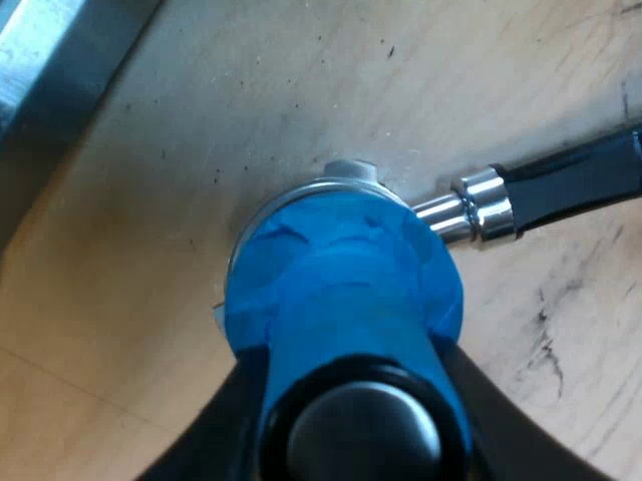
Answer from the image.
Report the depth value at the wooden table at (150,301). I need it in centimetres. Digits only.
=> 20.1
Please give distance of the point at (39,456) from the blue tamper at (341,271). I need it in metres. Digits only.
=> 0.147
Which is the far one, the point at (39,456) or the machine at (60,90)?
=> point at (39,456)
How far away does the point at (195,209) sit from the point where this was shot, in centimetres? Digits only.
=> 20.1
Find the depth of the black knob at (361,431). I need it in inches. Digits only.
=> 3.0
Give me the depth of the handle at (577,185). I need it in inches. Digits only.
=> 7.5
